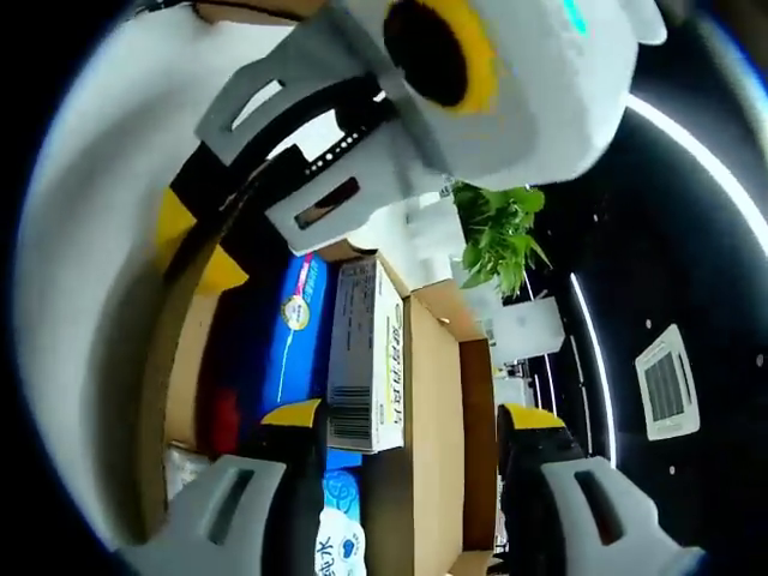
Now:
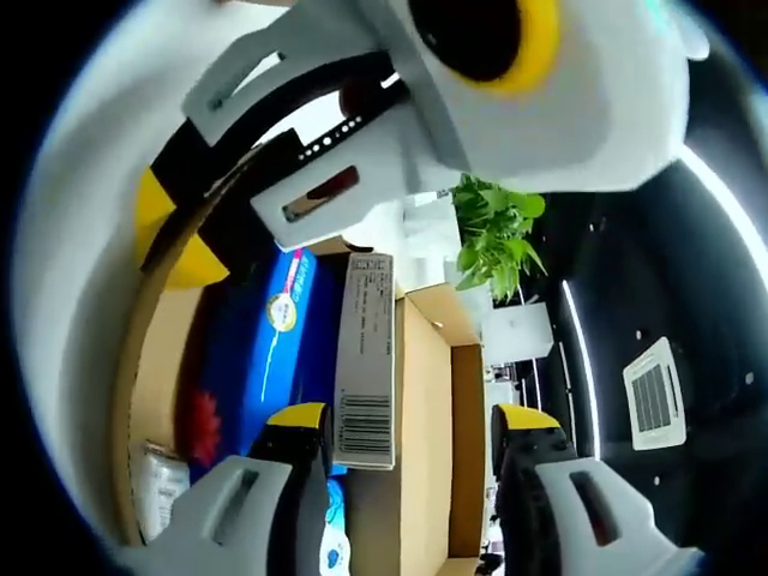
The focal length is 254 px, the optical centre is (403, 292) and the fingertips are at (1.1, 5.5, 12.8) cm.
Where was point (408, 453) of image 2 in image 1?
[419, 447]
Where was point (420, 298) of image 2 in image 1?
[425, 295]
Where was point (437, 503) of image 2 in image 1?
[449, 497]
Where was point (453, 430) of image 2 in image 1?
[464, 425]
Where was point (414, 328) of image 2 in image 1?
[421, 324]
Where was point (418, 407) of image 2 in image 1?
[428, 401]
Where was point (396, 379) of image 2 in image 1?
[401, 375]
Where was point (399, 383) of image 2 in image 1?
[408, 379]
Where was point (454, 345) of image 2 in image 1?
[461, 340]
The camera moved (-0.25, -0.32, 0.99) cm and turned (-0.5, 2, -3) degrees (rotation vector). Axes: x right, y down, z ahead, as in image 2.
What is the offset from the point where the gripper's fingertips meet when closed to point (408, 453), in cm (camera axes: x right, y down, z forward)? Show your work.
Same point in image 1: (419, 447)
Lens distortion: too large to triangulate
Depth by eye ≈ 15.5 cm
Right of the camera ≈ 0.4 cm
Down from the camera ≈ 11.4 cm
Offset = (right, down, depth) - fingertips = (0.4, 11.4, 15.5) - (1.1, 5.5, 12.8) = (-0.7, 5.9, 2.7) cm
Would closing now pinch that exact spot? no
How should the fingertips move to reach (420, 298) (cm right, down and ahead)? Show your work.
Same point in image 1: (425, 295)
Lens distortion: small
With the camera's turn undone = (425, 295) rotated by (0.5, -2, 3) degrees = (416, 294)
Shift in x = 416 - 420 = -4 px, too small to triangulate
Depth by eye ≈ 21.6 cm
Right of the camera = (x - centre x) · depth / focal length = (420 - 403) · 21.6 / 254 = 1.4 cm
Down from the camera = (y - centre y) · depth / focal length = (298 - 292) · 21.6 / 254 = 0.5 cm
Offset = (right, down, depth) - fingertips = (1.4, 0.5, 21.6) - (1.1, 5.5, 12.8) = (0.3, -5.0, 8.8) cm
Would closing now pinch that exact spot? no
